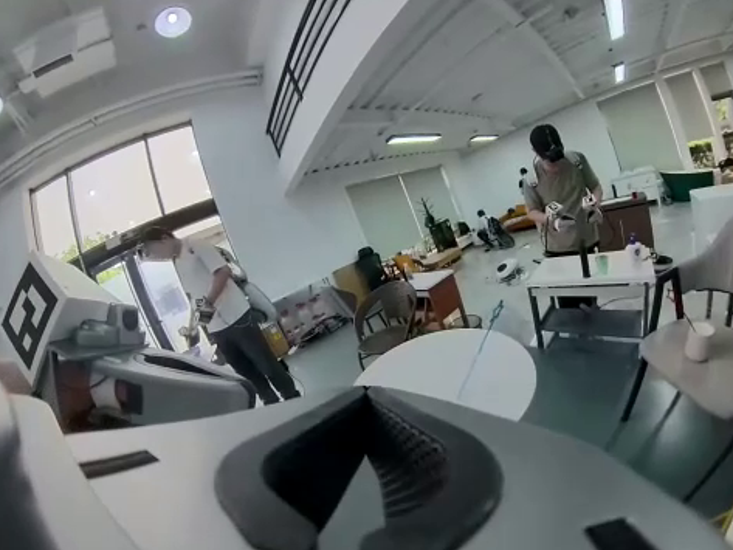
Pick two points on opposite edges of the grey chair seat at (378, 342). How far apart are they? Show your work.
True size ≈ 38.9 cm
Endpoints: (359, 352), (408, 328)
Size in the image = √((408 − 359)² + (352 − 328)²) = 55 px
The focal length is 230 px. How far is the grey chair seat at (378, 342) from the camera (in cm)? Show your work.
Distance from the camera = focal length × true size ÷ size in the image = 230 × 38.9 ÷ 55 = 162.7 cm
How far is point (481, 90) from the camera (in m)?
2.924
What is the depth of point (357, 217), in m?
4.878
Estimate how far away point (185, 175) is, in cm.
347.9
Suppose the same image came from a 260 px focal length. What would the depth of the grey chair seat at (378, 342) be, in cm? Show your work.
Distance from the camera = focal length × true size ÷ size in the image = 260 × 38.9 ÷ 55 = 183.9 cm
